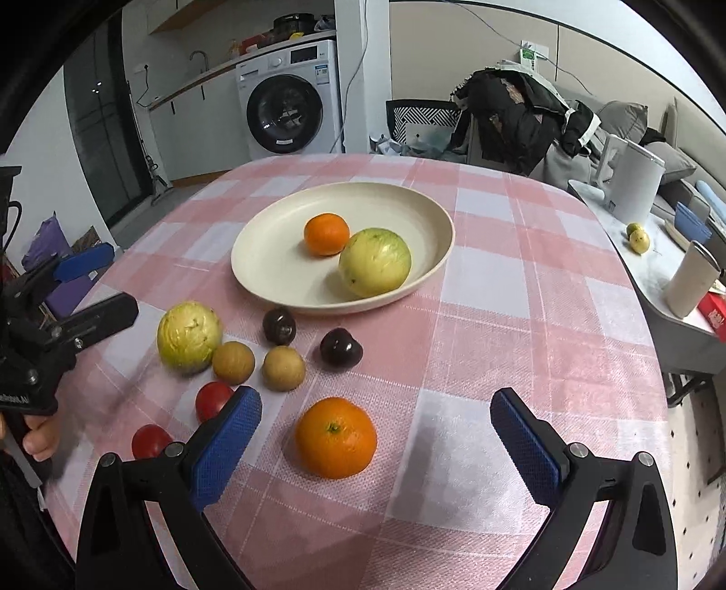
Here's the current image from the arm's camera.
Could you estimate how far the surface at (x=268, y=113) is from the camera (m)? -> 1.315 m
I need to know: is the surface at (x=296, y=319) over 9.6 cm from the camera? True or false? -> true
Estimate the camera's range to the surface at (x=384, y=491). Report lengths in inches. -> 5.2 in
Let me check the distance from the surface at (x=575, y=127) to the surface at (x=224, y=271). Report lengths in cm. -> 140.8 cm
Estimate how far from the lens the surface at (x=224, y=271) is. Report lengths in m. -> 0.264 m
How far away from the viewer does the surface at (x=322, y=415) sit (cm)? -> 12.9 cm
